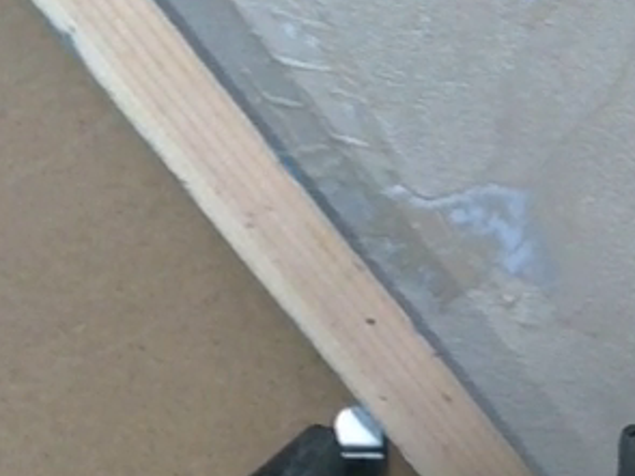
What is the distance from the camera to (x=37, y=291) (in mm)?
165

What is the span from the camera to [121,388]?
0.537 ft

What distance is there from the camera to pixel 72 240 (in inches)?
6.49

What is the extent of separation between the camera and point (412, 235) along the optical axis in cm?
16.6

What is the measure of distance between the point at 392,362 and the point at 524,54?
0.061 meters

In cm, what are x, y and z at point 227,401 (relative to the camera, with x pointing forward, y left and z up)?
(16.3, 1.5, -2.8)

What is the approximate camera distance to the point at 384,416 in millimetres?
150

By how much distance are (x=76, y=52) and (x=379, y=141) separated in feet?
0.164

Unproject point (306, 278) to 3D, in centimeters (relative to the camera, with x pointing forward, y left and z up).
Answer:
(15.0, 0.1, -0.7)

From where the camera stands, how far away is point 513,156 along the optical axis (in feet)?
0.548

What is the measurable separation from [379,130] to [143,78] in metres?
0.040

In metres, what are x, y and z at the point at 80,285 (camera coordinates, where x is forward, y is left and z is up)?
(0.165, 0.038, -0.008)

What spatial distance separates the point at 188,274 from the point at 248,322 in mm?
13

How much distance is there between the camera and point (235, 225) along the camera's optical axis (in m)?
0.149

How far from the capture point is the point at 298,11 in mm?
170

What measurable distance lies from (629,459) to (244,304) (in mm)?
70

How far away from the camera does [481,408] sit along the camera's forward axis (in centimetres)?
16.3

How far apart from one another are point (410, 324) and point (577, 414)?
39 mm
